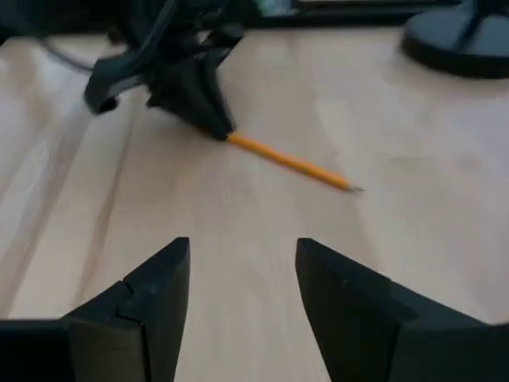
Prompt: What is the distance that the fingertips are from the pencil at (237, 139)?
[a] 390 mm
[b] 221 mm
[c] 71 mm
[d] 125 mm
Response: b

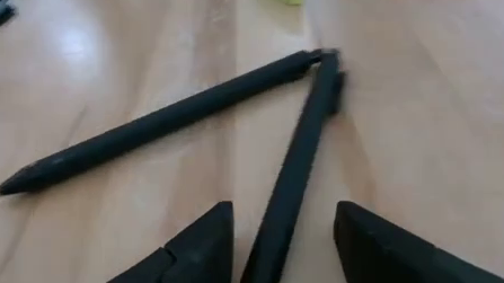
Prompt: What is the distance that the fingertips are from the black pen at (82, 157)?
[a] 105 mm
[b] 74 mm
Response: b

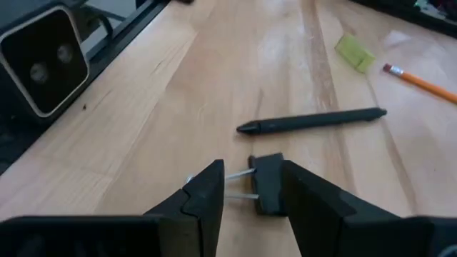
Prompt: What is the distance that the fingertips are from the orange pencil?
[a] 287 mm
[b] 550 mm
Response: a

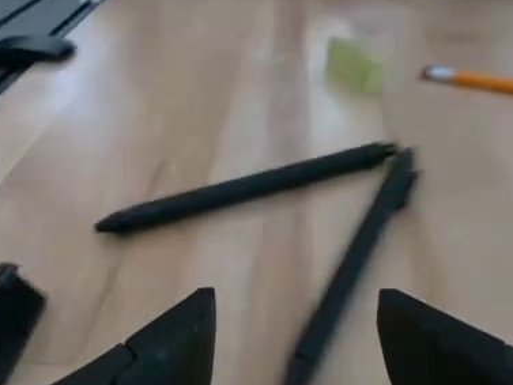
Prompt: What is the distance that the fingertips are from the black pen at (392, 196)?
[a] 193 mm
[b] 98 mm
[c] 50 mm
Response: b

